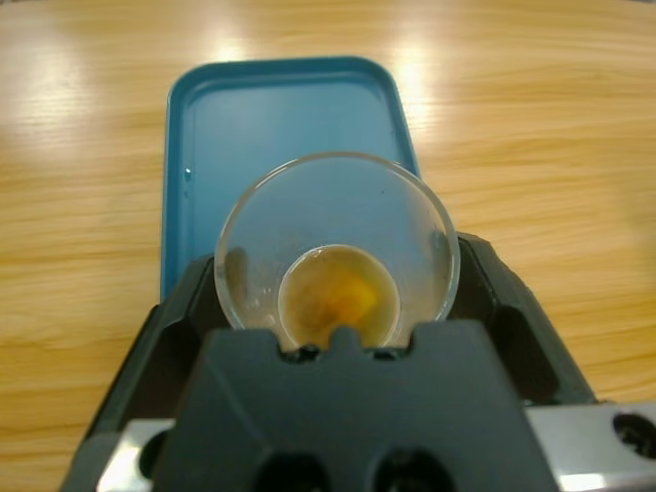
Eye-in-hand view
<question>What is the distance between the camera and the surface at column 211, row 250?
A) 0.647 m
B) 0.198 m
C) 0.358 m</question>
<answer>B</answer>
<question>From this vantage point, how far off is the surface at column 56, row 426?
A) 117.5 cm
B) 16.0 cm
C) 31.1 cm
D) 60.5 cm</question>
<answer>B</answer>
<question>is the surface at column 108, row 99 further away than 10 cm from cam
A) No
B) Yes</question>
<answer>B</answer>
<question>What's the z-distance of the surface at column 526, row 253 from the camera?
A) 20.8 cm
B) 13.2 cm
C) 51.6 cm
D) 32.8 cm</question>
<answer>A</answer>
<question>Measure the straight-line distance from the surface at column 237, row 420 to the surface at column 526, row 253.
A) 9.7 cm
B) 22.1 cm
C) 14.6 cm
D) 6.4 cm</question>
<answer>B</answer>
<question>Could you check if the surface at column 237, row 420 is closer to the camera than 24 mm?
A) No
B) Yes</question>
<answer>A</answer>
